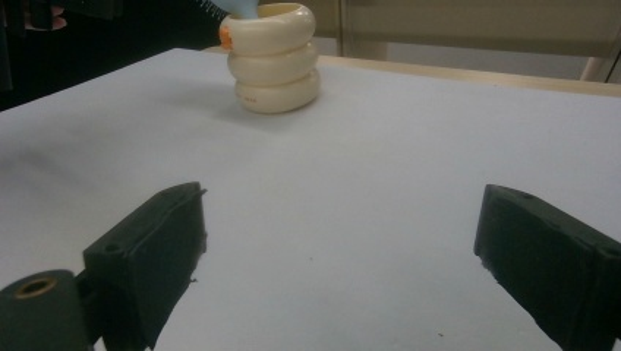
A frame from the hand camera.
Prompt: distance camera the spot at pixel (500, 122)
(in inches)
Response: 12.0 in.

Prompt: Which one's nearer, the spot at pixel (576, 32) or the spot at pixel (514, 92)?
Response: The spot at pixel (514, 92).

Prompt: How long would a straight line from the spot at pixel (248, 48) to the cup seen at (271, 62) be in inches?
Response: 1.0 in.

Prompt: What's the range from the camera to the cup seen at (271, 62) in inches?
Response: 12.7 in.

